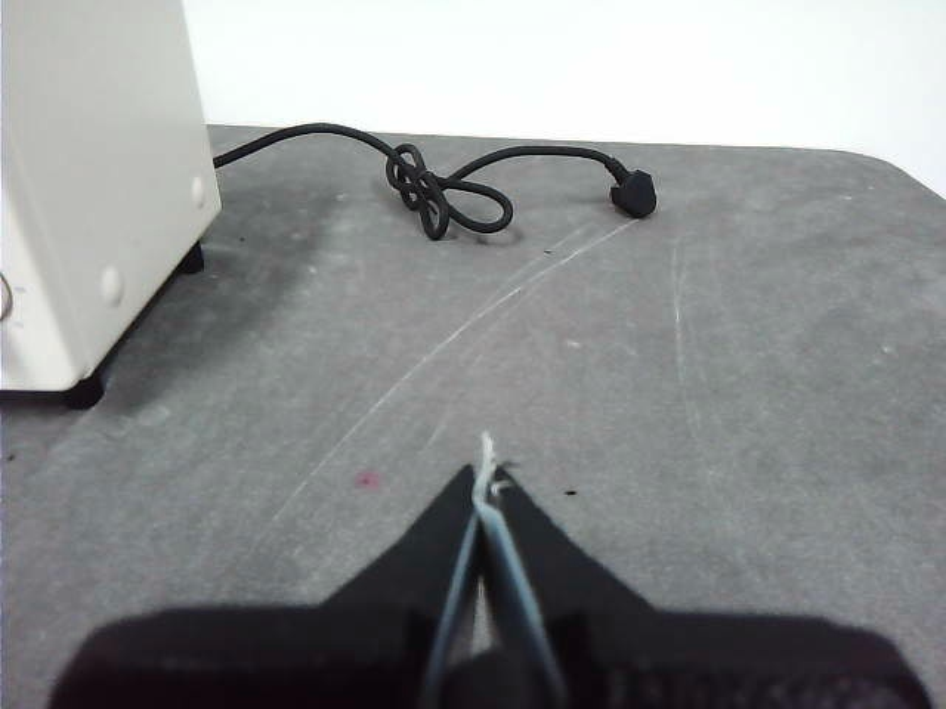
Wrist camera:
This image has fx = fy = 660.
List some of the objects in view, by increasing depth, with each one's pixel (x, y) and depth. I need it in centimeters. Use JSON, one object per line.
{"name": "white metal box", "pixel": [110, 177], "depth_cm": 30.4}
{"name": "black power cord", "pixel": [422, 191], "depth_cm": 51.5}

